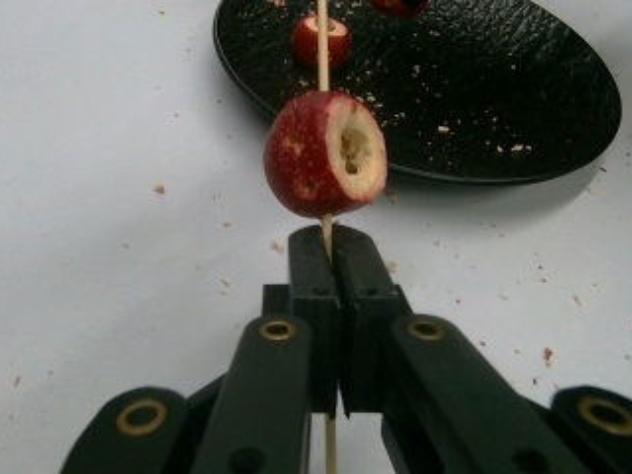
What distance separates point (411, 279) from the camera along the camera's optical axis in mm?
165

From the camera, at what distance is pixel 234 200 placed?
17.3cm

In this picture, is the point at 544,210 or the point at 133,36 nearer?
the point at 544,210

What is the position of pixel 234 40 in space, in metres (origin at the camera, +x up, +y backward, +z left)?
(0.096, -0.206, 0.040)

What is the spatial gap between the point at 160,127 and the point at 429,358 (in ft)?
0.556

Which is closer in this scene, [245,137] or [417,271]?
[417,271]

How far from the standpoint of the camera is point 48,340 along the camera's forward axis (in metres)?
0.128

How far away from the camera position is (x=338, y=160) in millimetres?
80

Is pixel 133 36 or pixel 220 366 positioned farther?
pixel 133 36

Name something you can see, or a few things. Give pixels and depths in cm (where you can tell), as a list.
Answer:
- thin wooden skewer (320, 50)
- cored red fruit (322, 153): 7.8 cm

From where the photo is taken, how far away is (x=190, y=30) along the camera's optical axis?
244 millimetres

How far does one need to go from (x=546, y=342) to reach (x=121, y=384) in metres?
0.144

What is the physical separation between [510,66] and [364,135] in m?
0.209

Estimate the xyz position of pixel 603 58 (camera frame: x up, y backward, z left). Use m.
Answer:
(0.118, -0.297, -0.189)

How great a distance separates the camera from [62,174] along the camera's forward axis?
0.167 m

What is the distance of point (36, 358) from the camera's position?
0.124 meters

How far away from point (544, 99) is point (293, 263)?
20.3 cm

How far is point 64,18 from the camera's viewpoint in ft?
0.764
